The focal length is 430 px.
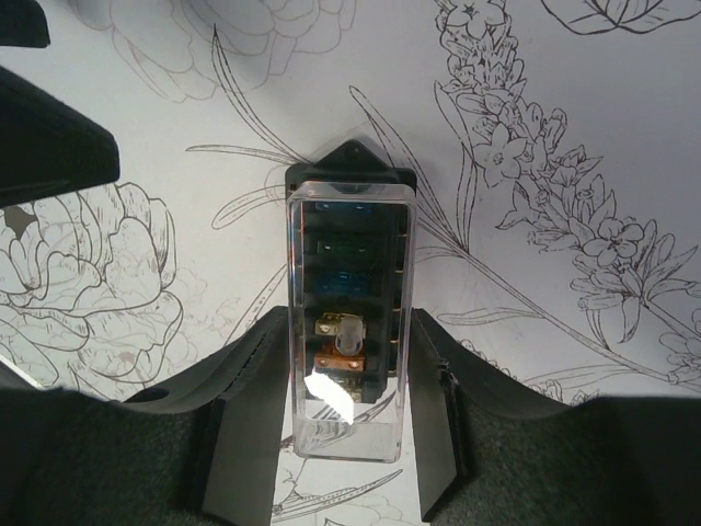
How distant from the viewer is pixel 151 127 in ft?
0.58

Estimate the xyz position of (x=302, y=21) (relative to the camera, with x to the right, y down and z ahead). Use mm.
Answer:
(-19, -91, 159)

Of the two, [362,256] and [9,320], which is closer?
[362,256]

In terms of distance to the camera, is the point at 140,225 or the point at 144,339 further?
the point at 144,339

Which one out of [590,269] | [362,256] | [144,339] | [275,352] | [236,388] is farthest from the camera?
[144,339]

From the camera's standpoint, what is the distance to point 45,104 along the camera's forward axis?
0.09m

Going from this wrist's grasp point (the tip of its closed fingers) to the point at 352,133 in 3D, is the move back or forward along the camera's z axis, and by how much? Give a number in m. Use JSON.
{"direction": "forward", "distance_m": 0.022}

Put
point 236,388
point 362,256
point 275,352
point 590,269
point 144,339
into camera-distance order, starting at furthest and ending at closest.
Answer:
point 144,339
point 590,269
point 362,256
point 275,352
point 236,388

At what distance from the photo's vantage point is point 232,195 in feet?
0.60

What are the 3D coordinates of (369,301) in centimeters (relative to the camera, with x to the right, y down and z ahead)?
(0.6, 1.3, 15.7)

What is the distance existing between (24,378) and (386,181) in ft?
0.72

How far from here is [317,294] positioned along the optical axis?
6.15 inches

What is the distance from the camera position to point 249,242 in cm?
19.0

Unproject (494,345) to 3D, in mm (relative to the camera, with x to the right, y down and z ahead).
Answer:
(65, 37, 198)

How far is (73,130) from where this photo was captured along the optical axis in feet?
0.33

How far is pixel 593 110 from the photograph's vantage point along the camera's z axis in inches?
6.36

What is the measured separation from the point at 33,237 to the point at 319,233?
0.14 metres

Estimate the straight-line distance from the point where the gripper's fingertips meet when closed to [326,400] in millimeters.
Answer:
40

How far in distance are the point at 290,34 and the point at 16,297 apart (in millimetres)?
182

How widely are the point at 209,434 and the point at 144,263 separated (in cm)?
15.9

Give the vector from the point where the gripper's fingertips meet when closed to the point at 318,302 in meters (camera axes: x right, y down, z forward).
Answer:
(-0.007, -0.004, 0.009)

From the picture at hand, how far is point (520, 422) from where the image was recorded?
0.04 metres

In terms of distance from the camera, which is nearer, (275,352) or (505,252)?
(275,352)

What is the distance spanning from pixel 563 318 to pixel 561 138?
7.8cm

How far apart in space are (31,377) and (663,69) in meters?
0.32

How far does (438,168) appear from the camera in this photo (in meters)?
0.17

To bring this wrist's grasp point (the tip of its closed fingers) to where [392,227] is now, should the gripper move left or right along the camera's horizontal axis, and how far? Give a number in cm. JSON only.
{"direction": "right", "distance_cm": 1.9}
